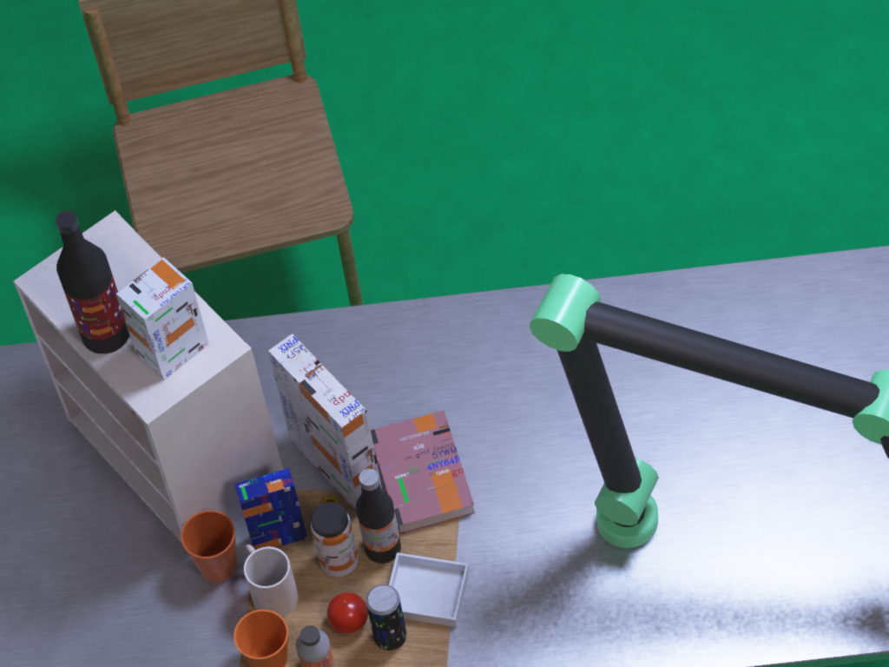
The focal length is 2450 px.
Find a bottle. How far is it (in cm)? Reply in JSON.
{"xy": [314, 648], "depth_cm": 379.8}
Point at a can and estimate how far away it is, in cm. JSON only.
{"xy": [386, 617], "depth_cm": 378.9}
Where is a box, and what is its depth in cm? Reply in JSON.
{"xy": [323, 418], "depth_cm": 385.2}
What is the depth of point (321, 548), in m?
3.89
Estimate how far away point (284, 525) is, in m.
3.96
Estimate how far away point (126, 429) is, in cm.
382.3
